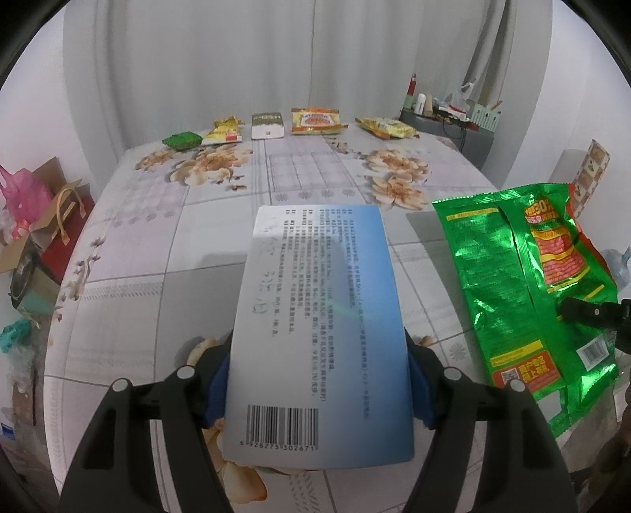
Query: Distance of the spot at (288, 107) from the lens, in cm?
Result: The depth is 85.3 centimeters.
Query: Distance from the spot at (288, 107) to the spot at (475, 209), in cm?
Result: About 94.5 centimeters apart.
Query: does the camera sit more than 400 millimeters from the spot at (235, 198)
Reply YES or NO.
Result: NO
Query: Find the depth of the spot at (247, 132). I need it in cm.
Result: The spot at (247, 132) sits about 37.9 centimeters away.
